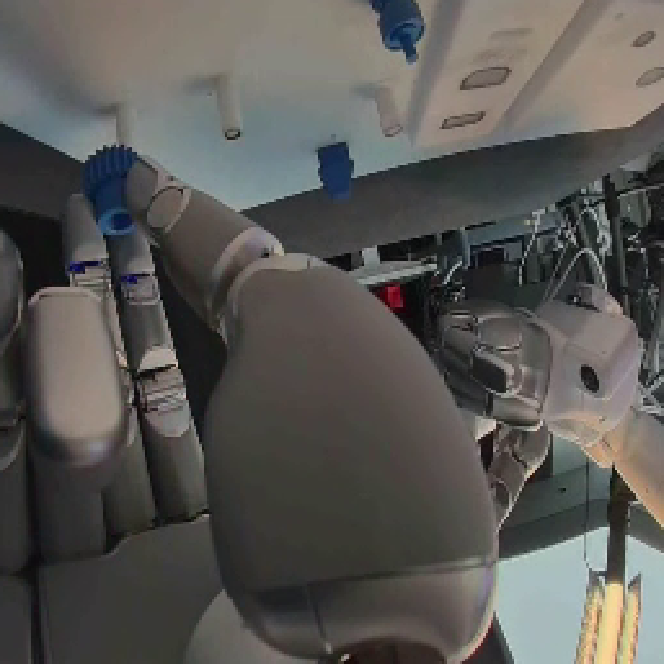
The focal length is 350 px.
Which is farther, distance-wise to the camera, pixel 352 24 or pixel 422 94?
pixel 422 94

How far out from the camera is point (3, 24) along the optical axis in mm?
48

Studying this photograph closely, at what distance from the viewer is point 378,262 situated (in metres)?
1.637

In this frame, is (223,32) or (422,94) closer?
(223,32)

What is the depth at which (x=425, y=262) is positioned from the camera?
1.663m

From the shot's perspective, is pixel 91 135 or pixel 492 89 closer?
pixel 91 135

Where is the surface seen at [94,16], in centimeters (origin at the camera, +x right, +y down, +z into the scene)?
(-6.0, -7.2, 6.4)

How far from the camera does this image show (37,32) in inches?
2.26

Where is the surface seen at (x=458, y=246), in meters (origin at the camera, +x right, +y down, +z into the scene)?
(0.541, -0.275, 1.448)

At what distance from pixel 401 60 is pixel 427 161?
0.144 metres

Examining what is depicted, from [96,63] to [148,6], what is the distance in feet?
0.087

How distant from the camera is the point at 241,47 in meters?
0.102

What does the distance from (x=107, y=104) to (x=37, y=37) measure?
42 millimetres

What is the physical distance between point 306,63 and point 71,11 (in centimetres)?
8.6

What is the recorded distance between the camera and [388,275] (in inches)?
62.30

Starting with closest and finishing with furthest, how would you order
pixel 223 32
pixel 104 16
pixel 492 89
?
pixel 104 16 < pixel 223 32 < pixel 492 89

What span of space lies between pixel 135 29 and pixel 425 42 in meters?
0.108

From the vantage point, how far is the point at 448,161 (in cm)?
27.7

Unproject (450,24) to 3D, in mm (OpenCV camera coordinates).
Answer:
(49, -85, 108)

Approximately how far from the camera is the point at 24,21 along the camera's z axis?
5.2 cm

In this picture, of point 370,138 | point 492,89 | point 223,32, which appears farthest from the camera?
point 370,138

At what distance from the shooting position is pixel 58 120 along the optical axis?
0.094 m

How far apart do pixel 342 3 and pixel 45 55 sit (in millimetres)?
96
